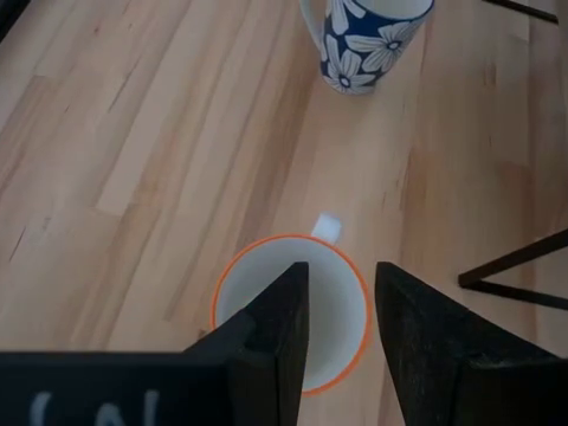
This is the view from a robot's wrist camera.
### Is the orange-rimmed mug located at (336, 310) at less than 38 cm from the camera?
yes

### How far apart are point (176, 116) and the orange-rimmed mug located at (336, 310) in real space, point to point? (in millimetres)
240 mm

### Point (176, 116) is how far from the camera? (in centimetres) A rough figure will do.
36 cm

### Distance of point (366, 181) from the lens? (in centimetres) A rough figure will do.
36 cm

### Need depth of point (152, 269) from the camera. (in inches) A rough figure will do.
12 in

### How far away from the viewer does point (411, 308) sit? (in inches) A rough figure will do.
3 in

